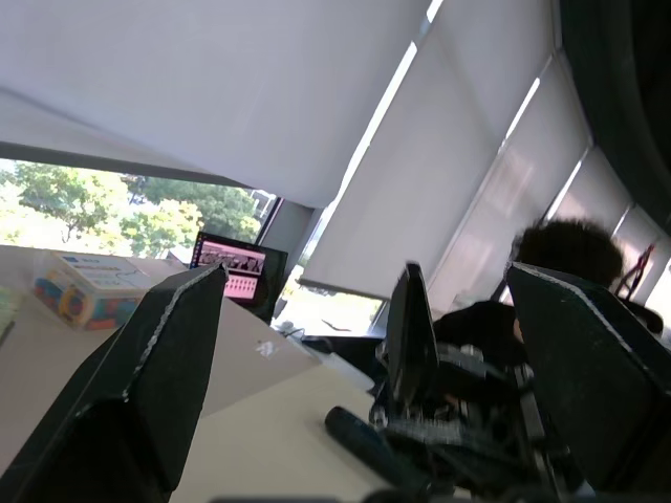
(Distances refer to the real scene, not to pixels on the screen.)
From point <624, 398>, how far is point <296, 66>? Roughly 1.017 m.
Distance of point <246, 102> from camera < 0.47 m? Return a boolean. False
What's the depth to point <125, 20>? Around 0.636 m.
Of the two, point <164, 91> and point <574, 400>, which is closest to the camera? The nearer one is point <574, 400>.
From the camera, how far is point <296, 66>? It's roughly 0.965 m from the lens.
How far into the scene is point <624, 398>, counting from the camera? Close to 0.063 m.
What's the length of the vector from point <164, 134> to point <125, 20>? It comes to 0.198 m.
Not the pixel distance, the real one: how far is point <574, 400> from point <164, 91>? The distance is about 0.815 m.
